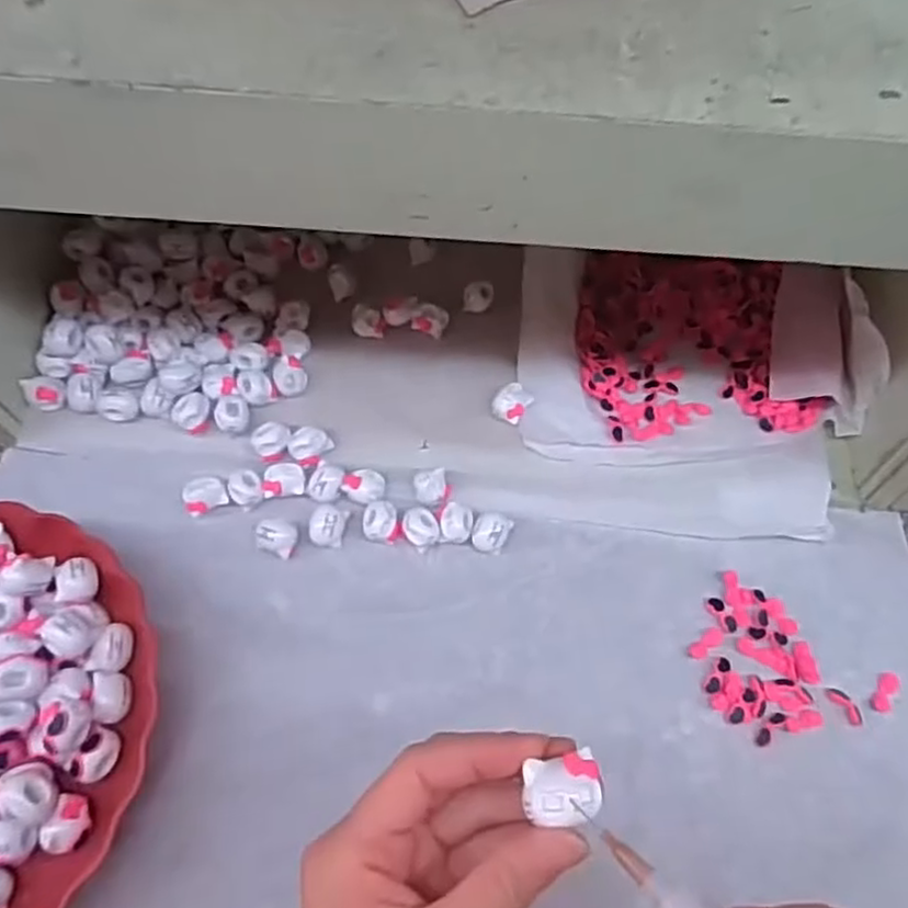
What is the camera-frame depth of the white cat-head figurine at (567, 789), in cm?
23.9
